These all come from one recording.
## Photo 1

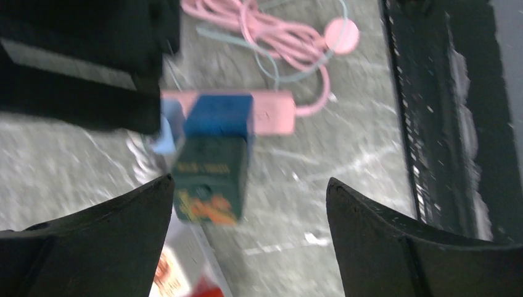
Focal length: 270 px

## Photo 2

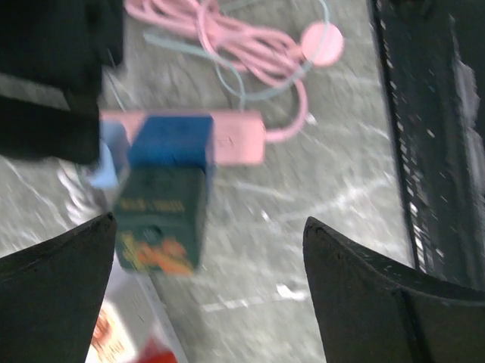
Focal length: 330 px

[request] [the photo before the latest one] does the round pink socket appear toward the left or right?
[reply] Right
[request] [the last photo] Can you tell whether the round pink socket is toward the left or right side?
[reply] Right
